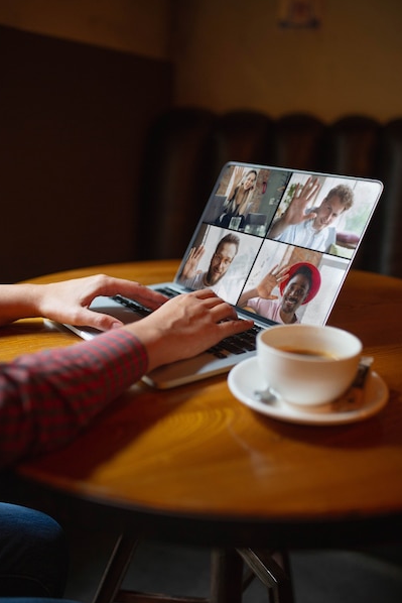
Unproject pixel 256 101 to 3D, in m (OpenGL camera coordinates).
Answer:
(0.24, 0.86, -2.47)

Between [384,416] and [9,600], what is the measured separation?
53cm

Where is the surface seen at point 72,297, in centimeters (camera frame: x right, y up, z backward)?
(-23, 1, -102)

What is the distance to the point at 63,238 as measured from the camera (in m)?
2.29

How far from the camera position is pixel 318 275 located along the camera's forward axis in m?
0.98

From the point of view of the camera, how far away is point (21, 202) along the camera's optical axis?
2096 millimetres

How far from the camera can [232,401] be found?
763 millimetres

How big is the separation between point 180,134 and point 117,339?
5.63 ft

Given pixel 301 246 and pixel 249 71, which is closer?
pixel 301 246

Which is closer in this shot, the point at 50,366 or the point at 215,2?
the point at 50,366

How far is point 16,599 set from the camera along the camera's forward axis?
0.74 metres

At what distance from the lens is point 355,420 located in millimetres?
690

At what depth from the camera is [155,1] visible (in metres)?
2.52

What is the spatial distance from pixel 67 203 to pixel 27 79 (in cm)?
47

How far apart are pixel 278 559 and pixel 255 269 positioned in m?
0.65

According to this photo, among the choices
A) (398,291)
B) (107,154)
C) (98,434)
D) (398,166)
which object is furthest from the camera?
(107,154)

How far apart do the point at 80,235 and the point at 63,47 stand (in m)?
0.71

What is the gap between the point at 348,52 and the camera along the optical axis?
2.22 m

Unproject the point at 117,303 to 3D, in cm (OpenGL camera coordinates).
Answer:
(-17, 0, -113)

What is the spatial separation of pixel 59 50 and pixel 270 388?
1.82 meters

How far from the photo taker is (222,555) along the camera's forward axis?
3.29 feet

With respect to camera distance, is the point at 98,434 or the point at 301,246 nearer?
the point at 98,434

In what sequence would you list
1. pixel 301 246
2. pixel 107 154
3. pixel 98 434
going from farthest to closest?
pixel 107 154 → pixel 301 246 → pixel 98 434
